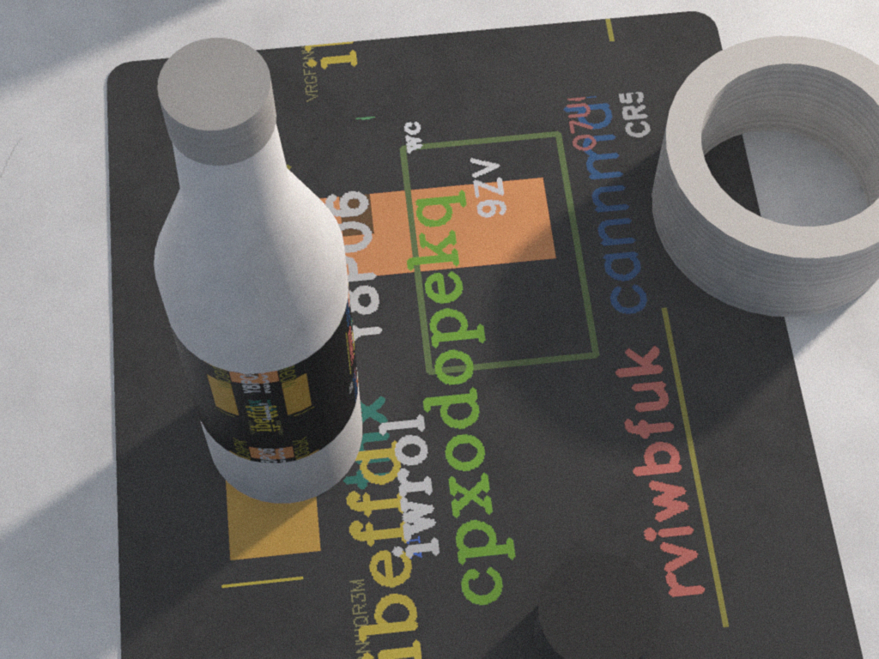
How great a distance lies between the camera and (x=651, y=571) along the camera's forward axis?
623 millimetres

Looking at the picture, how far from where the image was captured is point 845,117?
0.68 m

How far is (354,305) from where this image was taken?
674 millimetres

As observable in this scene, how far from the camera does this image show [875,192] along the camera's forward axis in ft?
2.24

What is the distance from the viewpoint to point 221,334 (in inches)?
20.12

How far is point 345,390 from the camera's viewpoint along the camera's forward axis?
0.58m

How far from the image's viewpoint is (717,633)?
612 millimetres

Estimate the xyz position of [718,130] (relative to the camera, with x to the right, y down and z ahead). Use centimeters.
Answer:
(11.7, -8.3, 69.8)

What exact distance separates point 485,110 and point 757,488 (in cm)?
20.2

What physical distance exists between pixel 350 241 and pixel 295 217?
19.4 centimetres

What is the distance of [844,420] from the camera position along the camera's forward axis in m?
0.65

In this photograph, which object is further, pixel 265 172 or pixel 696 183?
pixel 696 183

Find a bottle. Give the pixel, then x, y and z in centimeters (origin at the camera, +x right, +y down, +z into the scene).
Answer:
[254,284], at (-5.5, -1.3, 49.7)

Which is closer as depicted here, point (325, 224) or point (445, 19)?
point (325, 224)

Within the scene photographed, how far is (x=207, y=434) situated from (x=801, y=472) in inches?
8.92

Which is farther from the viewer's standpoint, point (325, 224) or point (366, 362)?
point (366, 362)

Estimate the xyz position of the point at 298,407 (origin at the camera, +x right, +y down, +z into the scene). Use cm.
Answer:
(-4.8, 2.6, 56.2)

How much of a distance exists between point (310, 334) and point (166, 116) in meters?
0.10
